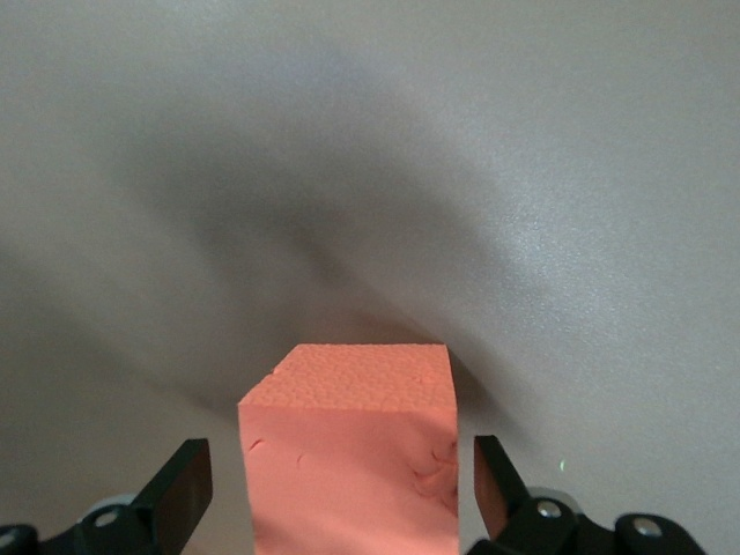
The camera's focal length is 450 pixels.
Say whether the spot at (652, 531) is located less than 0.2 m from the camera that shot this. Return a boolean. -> True
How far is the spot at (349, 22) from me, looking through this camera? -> The spot at (349, 22) sits about 0.154 m away.
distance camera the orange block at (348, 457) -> About 0.112 m from the camera.
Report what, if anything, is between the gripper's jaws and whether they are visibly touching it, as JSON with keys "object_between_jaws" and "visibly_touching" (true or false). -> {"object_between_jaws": "orange-pink block", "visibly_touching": false}
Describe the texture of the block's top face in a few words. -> Bumpy and pitted
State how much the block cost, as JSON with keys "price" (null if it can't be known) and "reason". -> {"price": null, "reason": "The photo doesn't show what the block cost, so I can't tell."}
